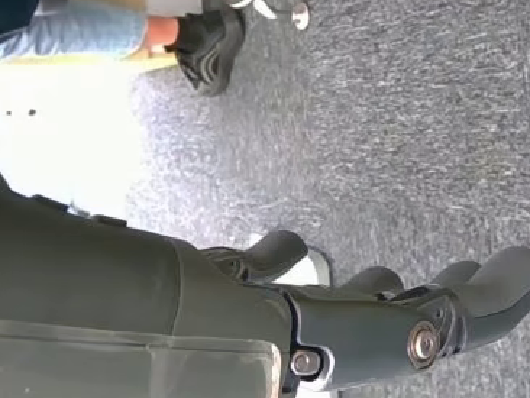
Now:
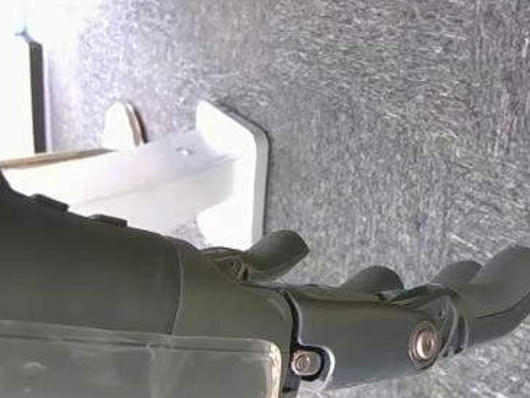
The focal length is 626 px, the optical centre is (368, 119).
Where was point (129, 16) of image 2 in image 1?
[170, 165]
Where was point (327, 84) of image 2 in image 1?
[381, 190]
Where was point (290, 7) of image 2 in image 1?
[329, 120]
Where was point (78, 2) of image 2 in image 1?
[120, 162]
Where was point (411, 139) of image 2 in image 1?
[482, 229]
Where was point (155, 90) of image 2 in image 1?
[204, 234]
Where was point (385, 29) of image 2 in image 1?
[432, 120]
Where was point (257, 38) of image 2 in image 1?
[300, 158]
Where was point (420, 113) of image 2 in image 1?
[486, 199]
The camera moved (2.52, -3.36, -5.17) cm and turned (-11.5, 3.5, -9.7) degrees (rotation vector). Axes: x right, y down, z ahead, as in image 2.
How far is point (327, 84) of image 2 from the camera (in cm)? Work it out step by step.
Same point in image 1: (381, 190)
Lens distortion: small
Without the rotation = (381, 190) rotated by (11.5, -3.5, 9.7) degrees = (341, 62)
Parallax in y = 62 - 84 = -22 px
Pixels from centre = 62 - 119 = -57 px
Depth = (focal length · move down - pixels from centre · move ahead) / parallax = (626 · (-3.36) - (-57) · (-5.17)) / (-22) = (-2103.36 - 294.69) / (-22) = -2398.05 / (-22) = 109.0 cm
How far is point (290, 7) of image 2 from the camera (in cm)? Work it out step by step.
Same point in image 1: (329, 120)
Lens distortion: small
Without the rotation = (329, 120) rotated by (11.5, -3.5, 9.7) degrees = (300, -17)
Parallax in y = -17 - 7 = -24 px
Pixels from centre = -17 - 119 = -136 px
Depth = (focal length · move down - pixels from centre · move ahead) / parallax = (626 · (-3.36) - (-136) · (-5.17)) / (-24) = (-2103.36 - 703.12) / (-24) = -2806.48 / (-24) = 116.9 cm
